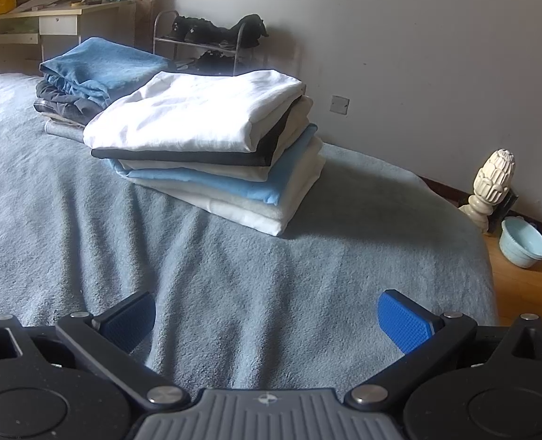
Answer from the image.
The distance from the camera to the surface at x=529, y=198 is 149.8 cm.
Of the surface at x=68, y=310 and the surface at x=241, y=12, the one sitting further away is the surface at x=241, y=12.
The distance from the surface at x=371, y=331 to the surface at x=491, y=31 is 151.1 cm.
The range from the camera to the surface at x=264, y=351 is 32.4 cm.
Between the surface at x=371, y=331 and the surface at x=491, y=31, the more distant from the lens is the surface at x=491, y=31.
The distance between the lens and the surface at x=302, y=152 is 48.0 cm.
